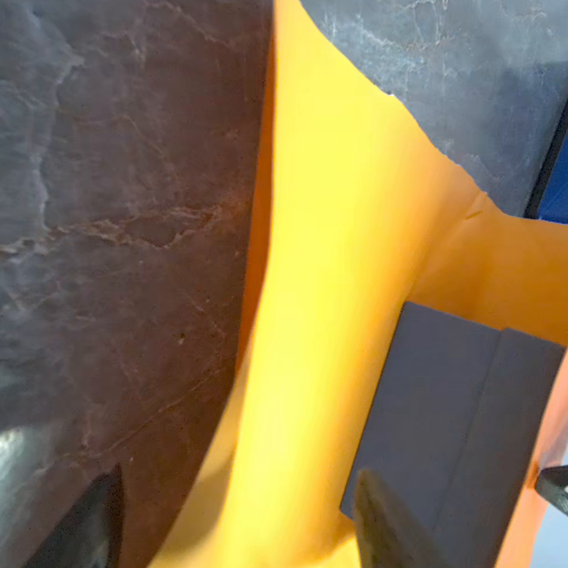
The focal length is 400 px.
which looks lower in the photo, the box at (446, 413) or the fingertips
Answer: the fingertips
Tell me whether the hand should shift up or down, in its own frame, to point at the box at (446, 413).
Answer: down
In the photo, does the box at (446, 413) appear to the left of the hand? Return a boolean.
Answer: false
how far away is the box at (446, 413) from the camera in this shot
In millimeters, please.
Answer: 210
